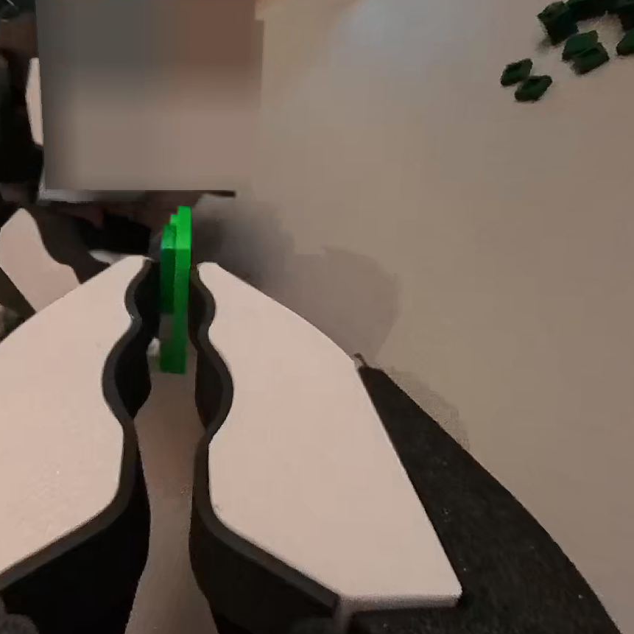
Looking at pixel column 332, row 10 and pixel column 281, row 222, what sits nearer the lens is pixel column 281, row 222.
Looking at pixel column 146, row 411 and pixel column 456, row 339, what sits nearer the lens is pixel column 456, row 339.
